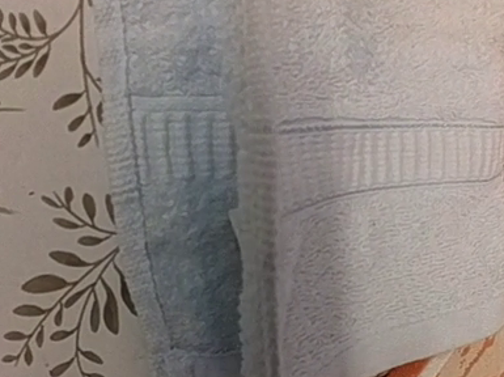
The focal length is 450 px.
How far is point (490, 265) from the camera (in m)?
0.163
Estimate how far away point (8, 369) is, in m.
0.095
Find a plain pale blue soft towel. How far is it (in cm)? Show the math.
Pixel: (170, 152)
Edges: (108, 167), (234, 160)
Size in the image = √((234 - 108)² + (167 - 160)²) = 126 px
Real size ≈ 3.3 cm
Depth = focal length · real size / size in the image = 450 · 3.3 / 126 = 11.8 cm
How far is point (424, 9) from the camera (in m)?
0.138
